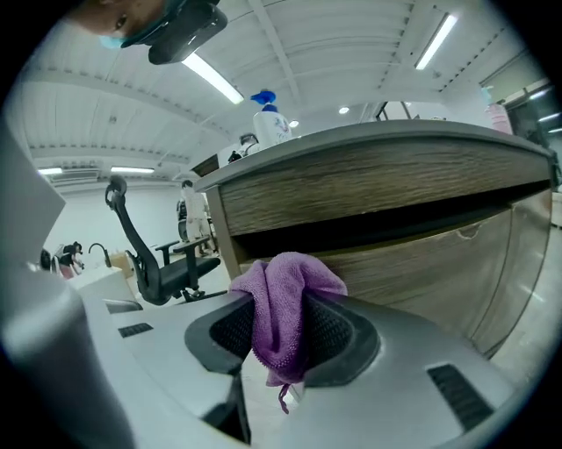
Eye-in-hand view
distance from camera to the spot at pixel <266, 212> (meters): 0.11
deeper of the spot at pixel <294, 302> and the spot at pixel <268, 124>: spot at pixel <268, 124>
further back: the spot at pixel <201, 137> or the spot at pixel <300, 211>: spot at pixel <201, 137>
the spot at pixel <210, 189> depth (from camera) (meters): 0.12
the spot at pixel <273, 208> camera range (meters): 0.11
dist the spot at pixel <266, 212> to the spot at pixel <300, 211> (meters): 0.03
